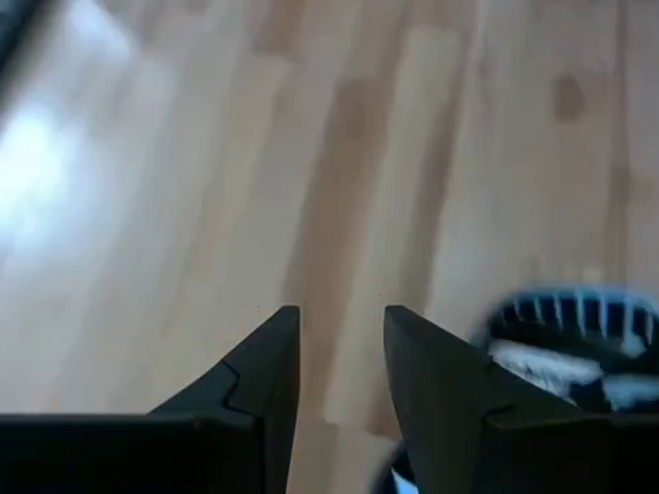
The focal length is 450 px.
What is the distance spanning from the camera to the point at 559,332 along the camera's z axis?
0.192 metres

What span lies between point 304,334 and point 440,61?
0.697ft

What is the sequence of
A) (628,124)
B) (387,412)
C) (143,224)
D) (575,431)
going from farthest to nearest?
(143,224)
(628,124)
(387,412)
(575,431)

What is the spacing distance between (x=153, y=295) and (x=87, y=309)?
0.050 meters

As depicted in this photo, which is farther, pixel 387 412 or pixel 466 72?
pixel 466 72

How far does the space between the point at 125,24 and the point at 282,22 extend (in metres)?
0.152

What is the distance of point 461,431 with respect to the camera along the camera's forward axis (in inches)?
2.62

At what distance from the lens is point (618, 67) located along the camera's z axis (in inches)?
11.50

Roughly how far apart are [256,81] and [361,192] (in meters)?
0.131

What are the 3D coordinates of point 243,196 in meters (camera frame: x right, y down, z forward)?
(-0.060, -0.035, 0.305)

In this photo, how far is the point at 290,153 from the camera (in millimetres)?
312

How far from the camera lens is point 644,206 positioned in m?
0.258

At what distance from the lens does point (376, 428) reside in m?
0.240

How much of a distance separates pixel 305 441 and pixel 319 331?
0.200 ft

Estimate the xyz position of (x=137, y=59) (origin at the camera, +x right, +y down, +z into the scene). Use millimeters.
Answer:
(-165, -161, 373)

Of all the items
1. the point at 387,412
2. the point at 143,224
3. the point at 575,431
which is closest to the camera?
the point at 575,431

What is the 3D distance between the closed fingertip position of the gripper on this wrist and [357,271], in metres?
0.163

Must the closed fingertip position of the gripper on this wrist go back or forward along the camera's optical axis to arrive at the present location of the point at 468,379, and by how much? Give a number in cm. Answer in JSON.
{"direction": "back", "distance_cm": 4.0}

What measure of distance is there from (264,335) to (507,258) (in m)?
0.209

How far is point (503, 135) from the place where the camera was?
28.9cm

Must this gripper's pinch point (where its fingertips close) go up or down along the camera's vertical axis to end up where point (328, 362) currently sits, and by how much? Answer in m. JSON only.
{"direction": "down", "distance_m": 0.047}

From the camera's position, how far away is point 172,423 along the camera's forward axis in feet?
0.115

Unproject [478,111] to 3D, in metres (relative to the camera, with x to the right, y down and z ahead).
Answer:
(0.098, -0.089, 0.298)

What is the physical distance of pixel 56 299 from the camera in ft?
0.992

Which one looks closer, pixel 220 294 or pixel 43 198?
pixel 220 294

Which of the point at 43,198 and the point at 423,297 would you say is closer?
the point at 423,297

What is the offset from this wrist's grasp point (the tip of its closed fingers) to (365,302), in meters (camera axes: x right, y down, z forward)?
(0.017, 0.013, 0.155)
